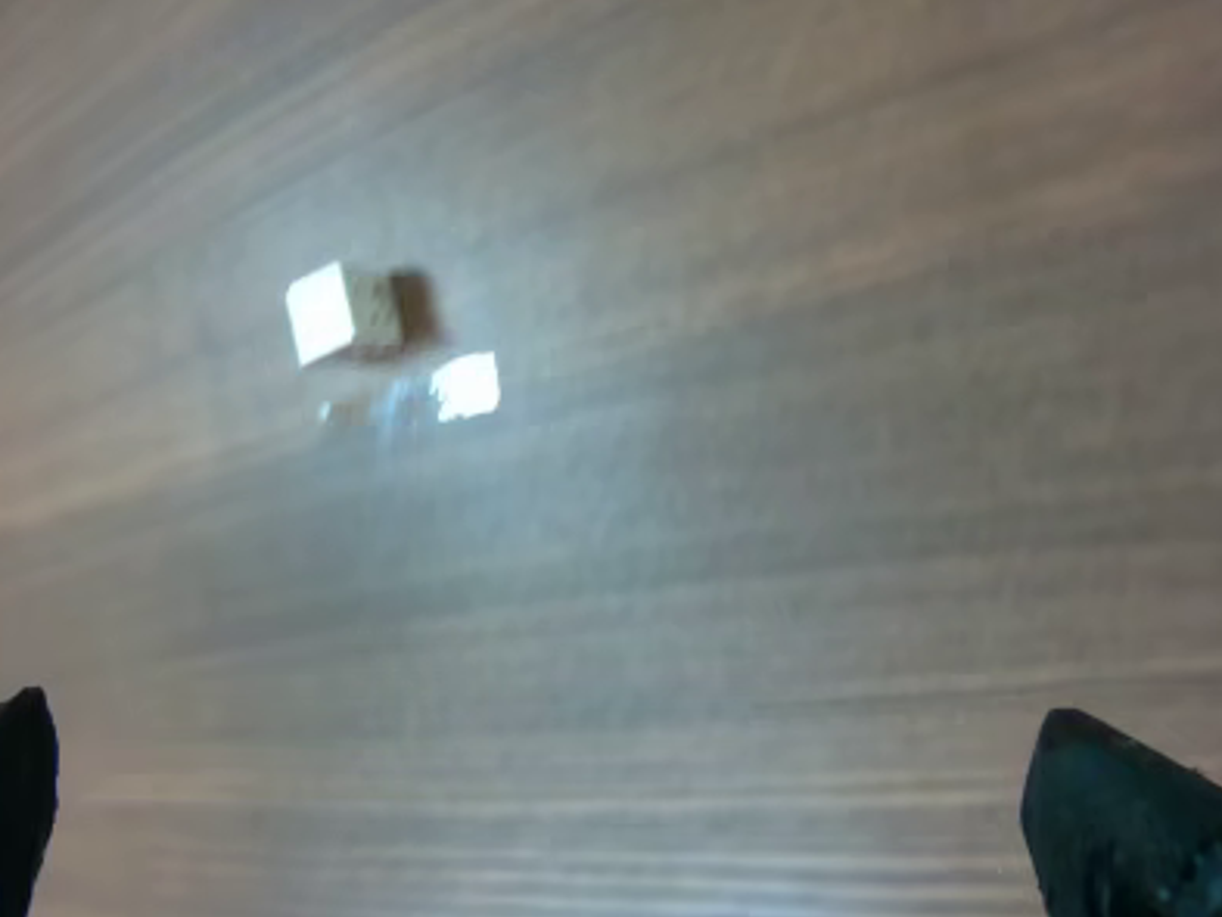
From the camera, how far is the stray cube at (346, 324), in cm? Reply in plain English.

The z-distance from the camera to the stray cube at (346, 324) is 37.5 cm.

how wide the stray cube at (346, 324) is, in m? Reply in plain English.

The span of the stray cube at (346, 324) from edge to edge is 0.042 m.

